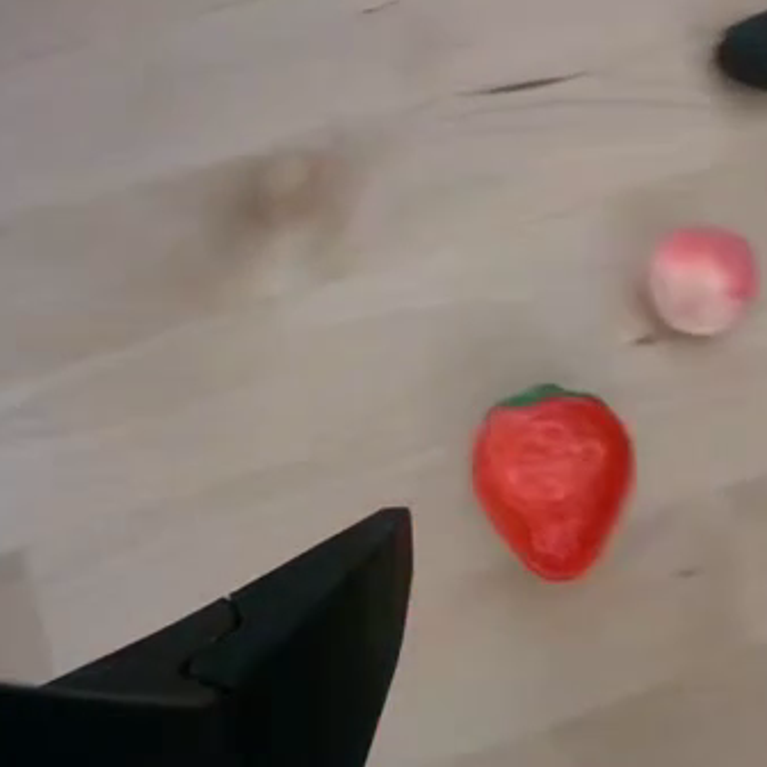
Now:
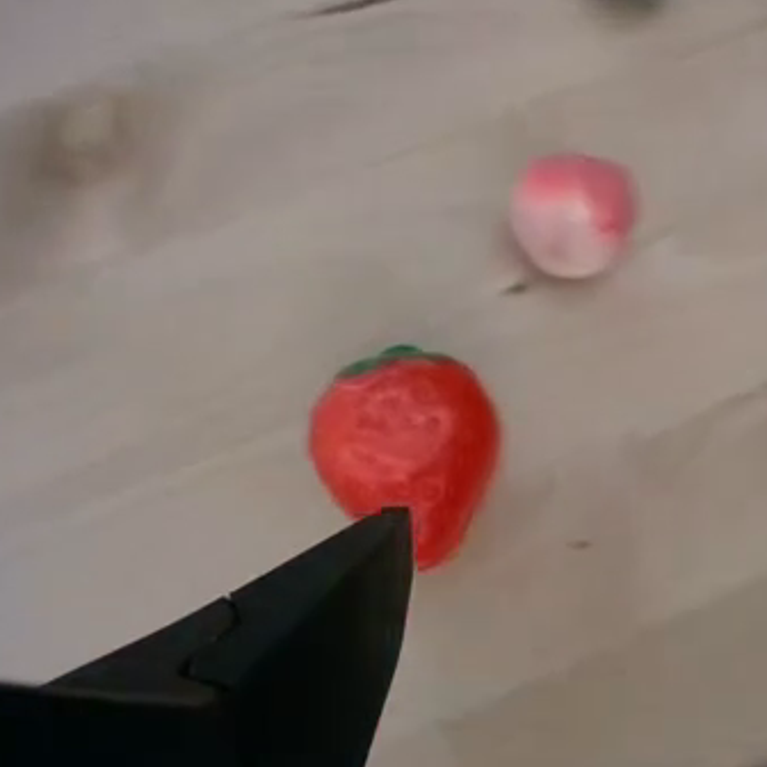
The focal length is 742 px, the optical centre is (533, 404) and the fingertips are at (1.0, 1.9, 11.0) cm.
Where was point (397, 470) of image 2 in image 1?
[557, 491]
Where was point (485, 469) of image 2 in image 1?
[621, 497]
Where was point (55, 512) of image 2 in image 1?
[235, 507]
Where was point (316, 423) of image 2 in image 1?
[482, 445]
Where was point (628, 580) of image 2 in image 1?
[727, 610]
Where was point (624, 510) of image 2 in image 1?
[727, 545]
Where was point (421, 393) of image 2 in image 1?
[577, 426]
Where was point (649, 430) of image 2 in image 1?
[753, 474]
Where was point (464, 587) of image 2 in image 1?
[584, 605]
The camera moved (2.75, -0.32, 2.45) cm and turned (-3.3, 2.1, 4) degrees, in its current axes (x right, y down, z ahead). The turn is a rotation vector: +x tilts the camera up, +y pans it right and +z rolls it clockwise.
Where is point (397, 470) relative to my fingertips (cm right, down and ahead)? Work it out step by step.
In image 1: (557, 491)
Lens distortion: small
Corrected for the turn = (557, 491) rotated by (3.3, -2.1, -4) degrees = (534, 447)
Shift in x = 534 - 397 = 137 px
Pixels from centre = 534 - 533 = 1 px
Depth = (focal length * move right - pixels from centre * move ahead) / shift = (742 * 2.75 - 1 * 2.45) / 137 = (2040.5 - 2.45) / 137 = 2038.05 / 137 = 14.9 cm
Right of the camera = (x - centre x) * depth / focal length = (397 - 533) * 14.9 / 742 = -2.7 cm
Down from the camera = (y - centre y) * depth / focal length = (470 - 404) * 14.9 / 742 = 1.3 cm
From the fingertips = (right, down, depth) - fingertips = (-2.7, 1.3, 14.9) - (1.0, 1.9, 11.0) = (-3.7, -0.6, 3.9) cm
Between the fingers? no
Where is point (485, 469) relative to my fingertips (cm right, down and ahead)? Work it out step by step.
In image 1: (621, 497)
Lens distortion: small
Corrected for the turn = (621, 497) rotated by (3.3, -2.1, -4) degrees = (598, 448)
Shift in x = 598 - 485 = 113 px
Pixels from centre = 598 - 533 = 65 px
Depth = (focal length * move right - pixels from centre * move ahead) / shift = (742 * 2.75 - 65 * 2.45) / 113 = (2040.5 - 159.25) / 113 = 1881.25 / 113 = 16.6 cm
Right of the camera = (x - centre x) * depth / focal length = (485 - 533) * 16.6 / 742 = -1.1 cm
Down from the camera = (y - centre y) * depth / focal length = (469 - 404) * 16.6 / 742 = 1.5 cm
From the fingertips = (right, down, depth) - fingertips = (-1.1, 1.5, 16.6) - (1.0, 1.9, 11.0) = (-2.1, -0.4, 5.6) cm
Between the fingers? no
